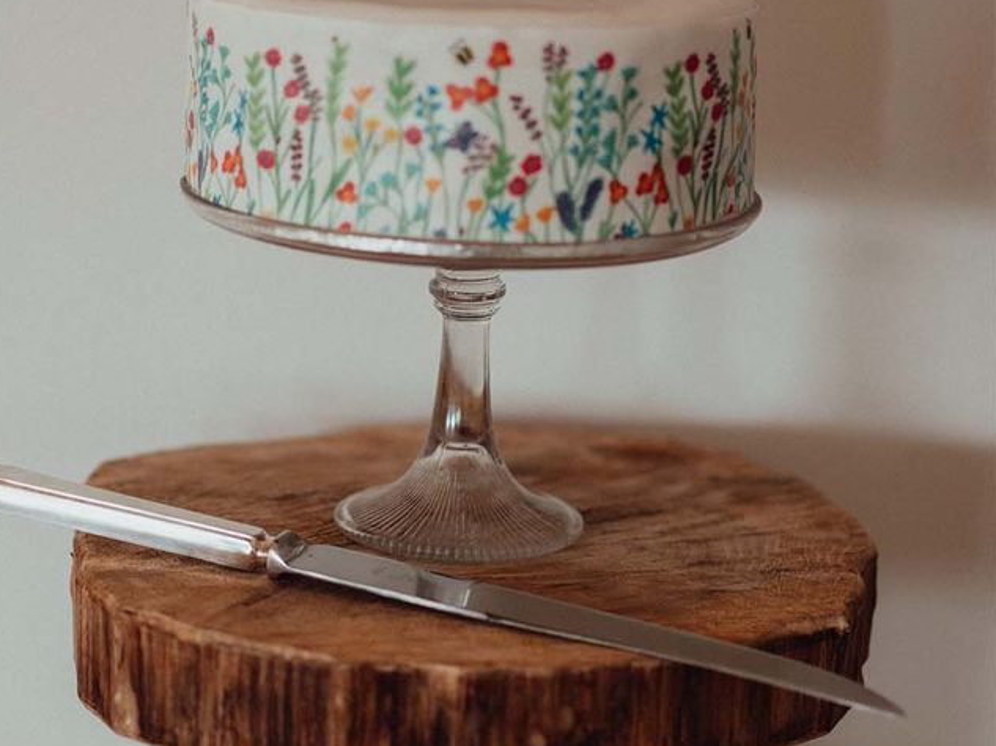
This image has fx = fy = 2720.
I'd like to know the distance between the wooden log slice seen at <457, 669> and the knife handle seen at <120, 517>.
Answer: Just about 15.3 centimetres.
